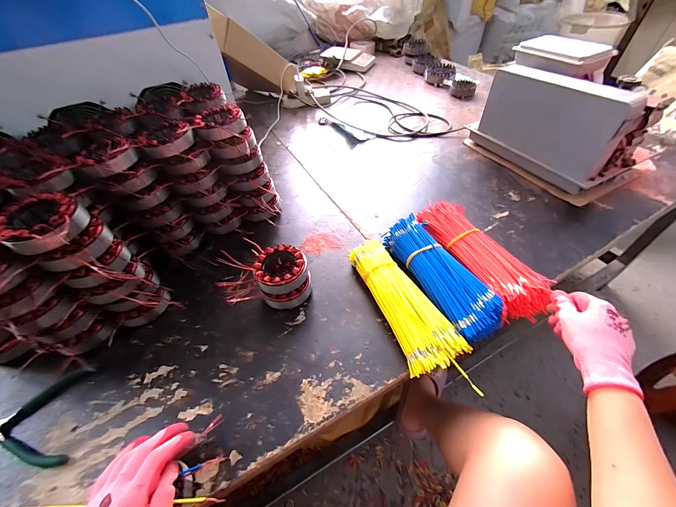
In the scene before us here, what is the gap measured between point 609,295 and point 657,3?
6.446 feet

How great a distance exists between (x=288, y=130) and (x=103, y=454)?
881 millimetres

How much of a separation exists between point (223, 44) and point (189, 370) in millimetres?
849

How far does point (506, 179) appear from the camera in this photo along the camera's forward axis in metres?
0.720

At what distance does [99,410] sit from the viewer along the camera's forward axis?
419mm

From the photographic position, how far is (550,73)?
2.061 feet

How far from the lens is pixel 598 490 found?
28.4cm

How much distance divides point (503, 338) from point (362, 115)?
83.0 cm

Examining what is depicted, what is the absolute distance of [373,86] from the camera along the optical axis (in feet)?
3.727

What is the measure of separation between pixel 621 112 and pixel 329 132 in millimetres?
675

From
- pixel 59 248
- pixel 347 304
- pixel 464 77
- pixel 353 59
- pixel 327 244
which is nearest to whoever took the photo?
pixel 59 248

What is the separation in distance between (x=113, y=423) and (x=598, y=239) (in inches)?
34.07

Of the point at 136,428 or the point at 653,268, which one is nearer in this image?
the point at 136,428

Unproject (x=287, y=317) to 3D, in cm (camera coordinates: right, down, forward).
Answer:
(-8.6, 10.9, 49.8)

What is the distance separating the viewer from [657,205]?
24.18 inches

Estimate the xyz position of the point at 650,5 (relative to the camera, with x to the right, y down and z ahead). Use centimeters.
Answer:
(188.8, -149.8, 176.2)

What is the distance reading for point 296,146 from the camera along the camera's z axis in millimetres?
870

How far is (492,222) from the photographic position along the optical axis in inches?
24.20

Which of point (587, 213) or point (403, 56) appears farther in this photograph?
point (403, 56)

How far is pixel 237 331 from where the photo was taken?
0.486m

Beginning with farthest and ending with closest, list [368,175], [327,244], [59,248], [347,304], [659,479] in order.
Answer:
[368,175] → [327,244] → [347,304] → [59,248] → [659,479]

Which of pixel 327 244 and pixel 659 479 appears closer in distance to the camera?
pixel 659 479

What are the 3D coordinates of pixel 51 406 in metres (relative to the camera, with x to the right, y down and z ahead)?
(-0.418, 0.222, 0.426)
